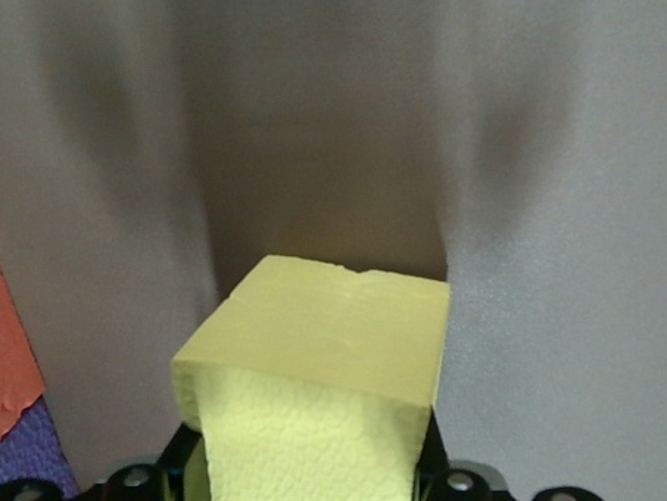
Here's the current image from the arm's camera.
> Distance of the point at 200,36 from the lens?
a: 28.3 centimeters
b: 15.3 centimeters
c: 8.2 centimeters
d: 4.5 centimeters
b
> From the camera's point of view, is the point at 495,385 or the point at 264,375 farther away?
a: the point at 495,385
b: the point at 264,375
a
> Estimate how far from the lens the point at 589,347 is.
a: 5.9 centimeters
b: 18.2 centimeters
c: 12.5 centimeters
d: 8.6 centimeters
b
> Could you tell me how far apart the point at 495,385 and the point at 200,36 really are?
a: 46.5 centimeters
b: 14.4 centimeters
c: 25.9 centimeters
b
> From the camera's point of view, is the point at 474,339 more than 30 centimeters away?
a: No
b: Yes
a
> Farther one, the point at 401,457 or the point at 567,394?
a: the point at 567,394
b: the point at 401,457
a
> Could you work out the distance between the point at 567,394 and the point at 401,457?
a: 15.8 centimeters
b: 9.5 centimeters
b
